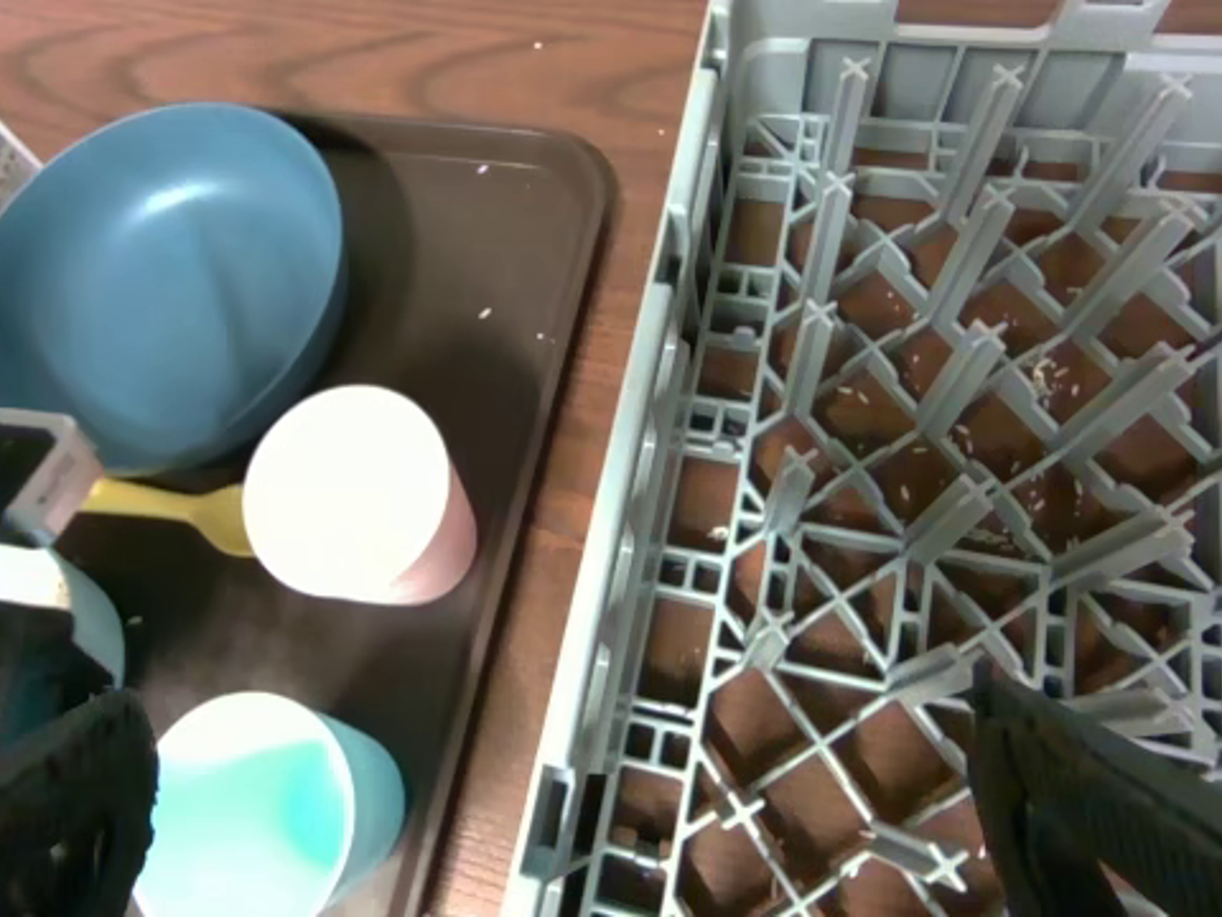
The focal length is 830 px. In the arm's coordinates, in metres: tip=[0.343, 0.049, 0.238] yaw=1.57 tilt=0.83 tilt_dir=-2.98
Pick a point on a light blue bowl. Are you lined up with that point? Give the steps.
Light blue bowl: pixel (154, 281)
Going straight down, the gripper lands at: (659, 784)
Error right in the picture ≈ -0.258 m
Error up in the picture ≈ 0.250 m
Picture right, in the arm's axes = (cos(yaw), sin(yaw)) = (cos(1.57), sin(1.57)) = (0.001, 1.000)
Picture up, in the arm's axes = (-sin(yaw), cos(yaw)) = (-1.000, 0.001)
Move = error right * picture right + error up * picture up = -0.258 * (0.001, 1.000) + 0.250 * (-1.000, 0.001) = (-0.250, -0.258) m
Goal = tip + move = (0.343, 0.049) + (-0.250, -0.258) = (0.093, -0.209) m
Distance to move = sqrt((-0.250)^2 + (-0.258)^2) = 0.359 m
Lined up (within 0.02 m)? 0.359 >= 0.02, so no
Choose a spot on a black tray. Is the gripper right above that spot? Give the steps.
Black tray: pixel (477, 202)
Going straight down, the gripper lands at: (659, 784)
Error right in the picture ≈ -0.080 m
Error up in the picture ≈ 0.279 m
Picture right, in the arm's axes = (cos(yaw), sin(yaw)) = (cos(1.57), sin(1.57)) = (0.001, 1.000)
Picture up, in the arm's axes = (-sin(yaw), cos(yaw)) = (-1.000, 0.001)
Move = error right * picture right + error up * picture up = -0.080 * (0.001, 1.000) + 0.279 * (-1.000, 0.001) = (-0.279, -0.080) m
Goal = tip + move = (0.343, 0.049) + (-0.279, -0.080) = (0.064, -0.031) m
Distance to move = sqrt((-0.279)^2 + (-0.080)^2) = 0.290 m
Lined up (within 0.02 m)? 0.290 >= 0.02, so no
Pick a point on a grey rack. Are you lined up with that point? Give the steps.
Grey rack: pixel (1042, 207)
Going straight down, the gripper lands at: (659, 784)
Error right in the picture ≈ 0.179 m
Error up in the picture ≈ 0.234 m
Picture right, in the arm's axes = (cos(yaw), sin(yaw)) = (cos(1.57), sin(1.57)) = (0.001, 1.000)
Picture up, in the arm's axes = (-sin(yaw), cos(yaw)) = (-1.000, 0.001)
Move = error right * picture right + error up * picture up = 0.179 * (0.001, 1.000) + 0.234 * (-1.000, 0.001) = (-0.234, 0.179) m
Goal = tip + move = (0.343, 0.049) + (-0.234, 0.179) = (0.109, 0.228) m
Distance to move = sqrt((-0.234)^2 + 0.179^2) = 0.295 m
Lined up (within 0.02 m)? 0.295 >= 0.02, so no
